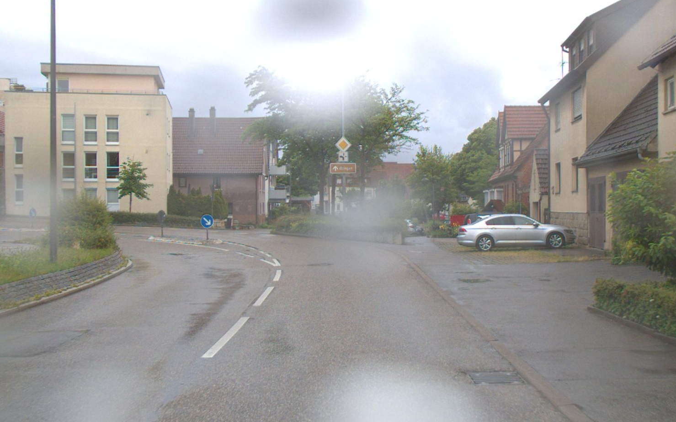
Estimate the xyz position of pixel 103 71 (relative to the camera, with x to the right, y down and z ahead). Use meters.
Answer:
(-18.63, -10.61, 59.04)

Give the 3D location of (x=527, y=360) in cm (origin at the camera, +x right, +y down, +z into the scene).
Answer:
(191, 144, 742)

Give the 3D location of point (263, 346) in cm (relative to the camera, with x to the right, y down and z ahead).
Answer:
(-86, 149, 855)

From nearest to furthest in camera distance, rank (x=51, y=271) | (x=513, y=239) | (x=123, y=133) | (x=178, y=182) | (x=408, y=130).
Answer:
(x=51, y=271) → (x=513, y=239) → (x=408, y=130) → (x=123, y=133) → (x=178, y=182)

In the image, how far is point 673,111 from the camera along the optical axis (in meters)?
19.6

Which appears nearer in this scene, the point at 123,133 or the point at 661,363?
the point at 661,363

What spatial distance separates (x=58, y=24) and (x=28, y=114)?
44278mm

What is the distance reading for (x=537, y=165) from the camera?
41547 mm

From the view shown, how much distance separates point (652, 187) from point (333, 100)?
104 ft

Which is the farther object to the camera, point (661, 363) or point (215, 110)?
point (215, 110)

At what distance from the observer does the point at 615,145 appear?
2470cm

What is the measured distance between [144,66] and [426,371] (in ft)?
185

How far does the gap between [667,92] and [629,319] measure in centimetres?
1254

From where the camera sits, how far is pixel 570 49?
35627 millimetres

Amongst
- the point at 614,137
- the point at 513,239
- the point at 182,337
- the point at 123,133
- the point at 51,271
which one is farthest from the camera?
the point at 123,133

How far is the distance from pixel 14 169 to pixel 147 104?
11148 millimetres

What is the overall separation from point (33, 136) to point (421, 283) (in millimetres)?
49846

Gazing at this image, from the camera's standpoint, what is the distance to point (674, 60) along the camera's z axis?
767 inches

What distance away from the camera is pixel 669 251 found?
957 cm

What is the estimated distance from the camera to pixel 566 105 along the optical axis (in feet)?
109

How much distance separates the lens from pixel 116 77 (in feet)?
196

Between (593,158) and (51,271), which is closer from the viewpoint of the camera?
(51,271)

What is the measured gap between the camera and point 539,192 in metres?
41.0
